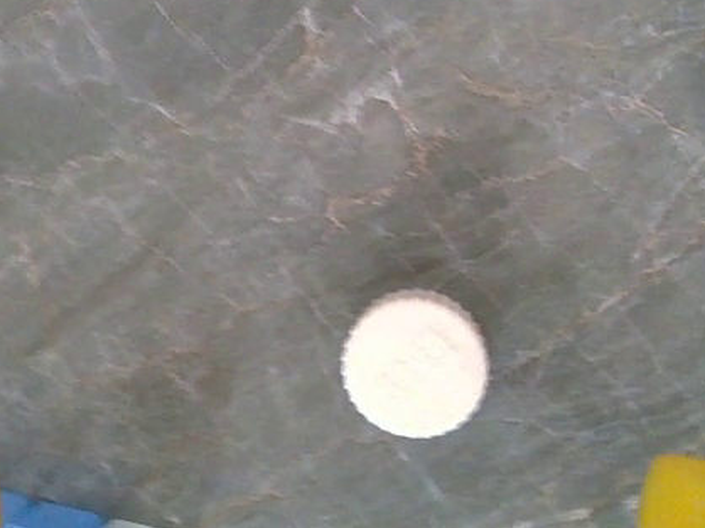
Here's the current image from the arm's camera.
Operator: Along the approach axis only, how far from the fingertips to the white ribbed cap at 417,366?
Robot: 84 millimetres
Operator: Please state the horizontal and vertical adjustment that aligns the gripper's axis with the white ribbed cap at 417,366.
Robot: 28 millimetres right; 42 millimetres down
